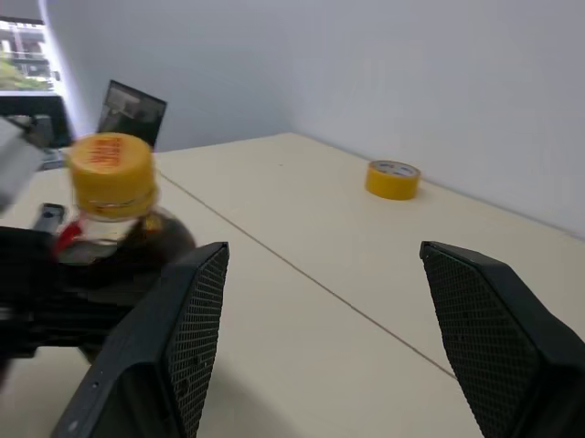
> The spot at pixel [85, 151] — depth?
12.0 centimeters
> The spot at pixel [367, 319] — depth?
31.8 centimeters
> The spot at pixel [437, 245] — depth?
9.6 centimeters
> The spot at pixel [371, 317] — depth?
32.0 centimeters
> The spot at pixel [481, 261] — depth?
7.9 centimeters
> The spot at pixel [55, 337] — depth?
15.2 centimeters
